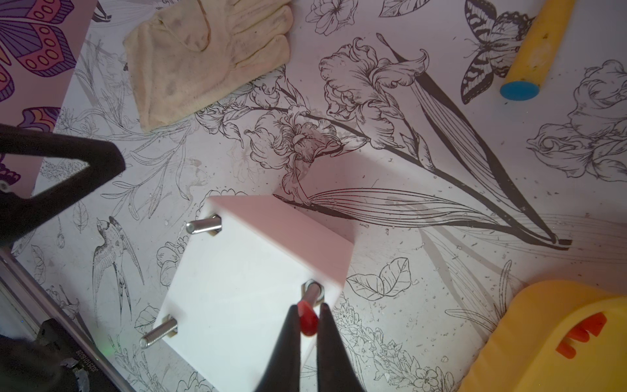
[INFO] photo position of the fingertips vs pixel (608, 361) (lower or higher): higher
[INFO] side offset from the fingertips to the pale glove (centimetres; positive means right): -13.0
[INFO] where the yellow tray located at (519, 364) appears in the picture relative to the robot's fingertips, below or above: below
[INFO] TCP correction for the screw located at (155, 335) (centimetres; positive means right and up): (-10.3, -5.9)
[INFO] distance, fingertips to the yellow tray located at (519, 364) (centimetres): 16.6
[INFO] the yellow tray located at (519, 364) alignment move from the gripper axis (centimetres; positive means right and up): (14.4, -7.8)
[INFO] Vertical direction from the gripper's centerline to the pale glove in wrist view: up
